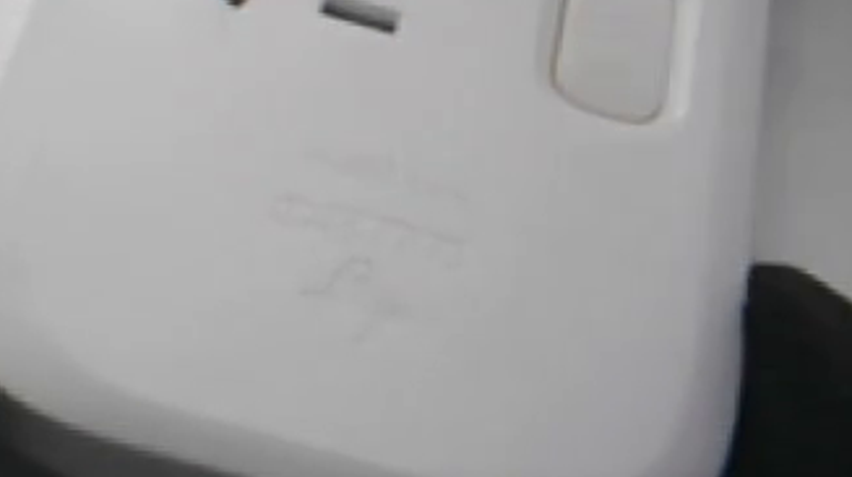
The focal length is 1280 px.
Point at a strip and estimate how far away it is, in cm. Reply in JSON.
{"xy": [392, 134], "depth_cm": 10.5}
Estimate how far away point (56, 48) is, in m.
0.10
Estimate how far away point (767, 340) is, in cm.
10.1
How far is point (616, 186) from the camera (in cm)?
10.6
